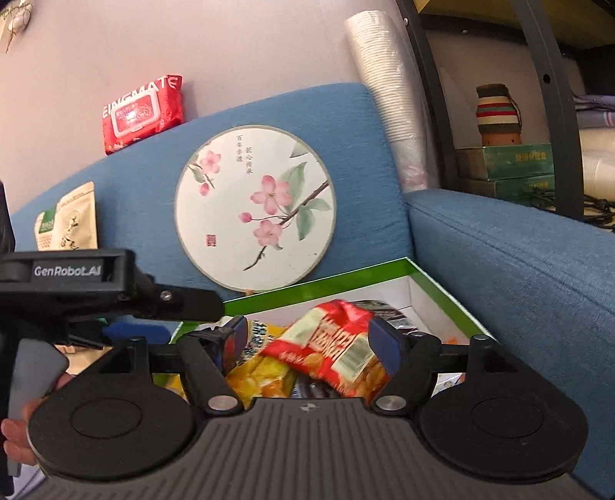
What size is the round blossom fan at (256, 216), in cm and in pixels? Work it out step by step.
Physical size ~ 19.9 cm
Endpoints: (238, 126), (271, 289)
Apparent size = sqrt((271 - 238)**2 + (289 - 126)**2) = 166 px
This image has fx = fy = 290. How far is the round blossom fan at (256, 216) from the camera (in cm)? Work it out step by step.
Distance from the camera = focal length * physical size / apparent size = 290 * 19.9 / 166 = 34.8 cm
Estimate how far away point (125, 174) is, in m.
0.373
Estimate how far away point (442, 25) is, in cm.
35.8
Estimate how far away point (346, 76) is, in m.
0.413
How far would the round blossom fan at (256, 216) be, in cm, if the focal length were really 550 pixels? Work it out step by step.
Distance from the camera = focal length * physical size / apparent size = 550 * 19.9 / 166 = 65.9 cm
